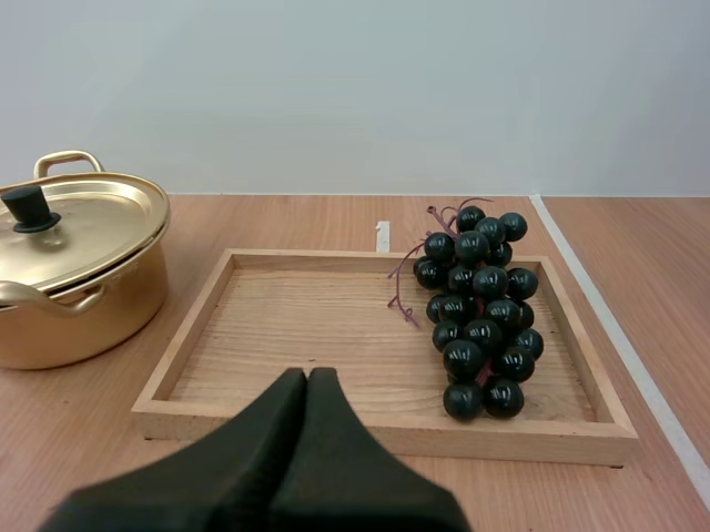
1. Can you see whether pixel (78, 166) or pixel (56, 388) is farther from the camera?
Options: pixel (78, 166) | pixel (56, 388)
pixel (78, 166)
2. Quick one: the tray at (276, 331) nearer the lens than the grapes at (479, 310)?
Options: No | Yes
No
3. distance pixel (56, 388) and pixel (104, 220)
Options: 7.0 centimetres | 11.7 centimetres | 19.3 centimetres | 4.2 centimetres
11.7 centimetres
4. In terms of distance to the camera, which is greater: pixel (52, 329) or pixel (468, 149)?
Options: pixel (52, 329) | pixel (468, 149)
pixel (468, 149)
5. what is distance of pixel (198, 359) to the camera
Options: 118.2 centimetres | 27.9 centimetres | 57.4 centimetres
27.9 centimetres
